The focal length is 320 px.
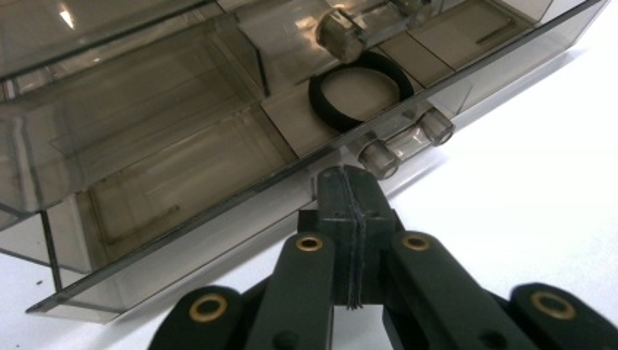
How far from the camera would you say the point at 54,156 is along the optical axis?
75 millimetres

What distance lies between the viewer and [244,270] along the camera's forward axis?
105 millimetres

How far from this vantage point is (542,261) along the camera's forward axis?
108 mm

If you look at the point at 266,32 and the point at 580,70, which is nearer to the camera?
the point at 266,32

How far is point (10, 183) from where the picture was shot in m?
0.073

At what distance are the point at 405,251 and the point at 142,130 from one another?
72 millimetres

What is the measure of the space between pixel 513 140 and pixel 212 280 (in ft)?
0.428

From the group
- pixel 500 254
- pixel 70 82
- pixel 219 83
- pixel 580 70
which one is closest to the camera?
pixel 70 82

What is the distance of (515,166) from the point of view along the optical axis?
0.416ft

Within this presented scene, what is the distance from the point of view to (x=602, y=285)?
0.340 ft

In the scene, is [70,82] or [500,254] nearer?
[70,82]

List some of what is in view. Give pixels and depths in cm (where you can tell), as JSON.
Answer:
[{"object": "box", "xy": [145, 146], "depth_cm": 8.7}, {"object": "clear knob", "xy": [378, 156]}, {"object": "black ring", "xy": [321, 102]}]

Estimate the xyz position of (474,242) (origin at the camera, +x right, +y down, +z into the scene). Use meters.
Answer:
(0.059, 0.024, 0.112)

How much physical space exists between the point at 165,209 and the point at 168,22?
0.072m

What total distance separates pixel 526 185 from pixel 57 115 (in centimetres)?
15.1

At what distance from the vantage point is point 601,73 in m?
0.150

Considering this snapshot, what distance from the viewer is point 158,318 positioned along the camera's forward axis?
101 millimetres

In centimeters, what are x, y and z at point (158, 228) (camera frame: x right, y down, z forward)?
(-5.5, 1.9, 11.5)
